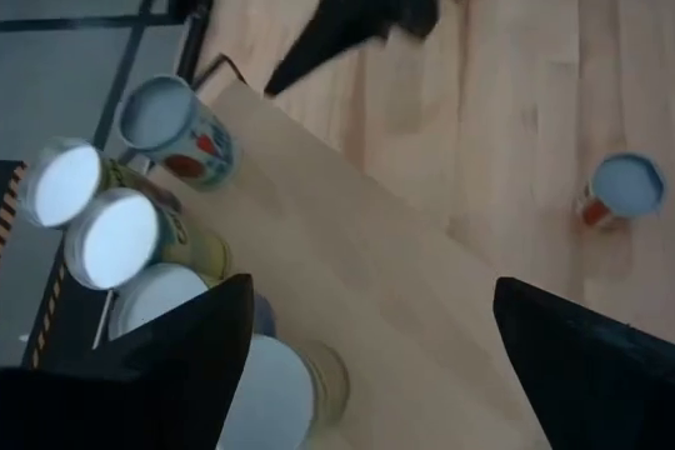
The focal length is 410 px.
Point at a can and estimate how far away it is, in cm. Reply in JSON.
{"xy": [173, 130], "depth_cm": 29.0}
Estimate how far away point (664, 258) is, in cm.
41.0
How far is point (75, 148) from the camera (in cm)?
28.3
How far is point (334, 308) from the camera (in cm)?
31.2
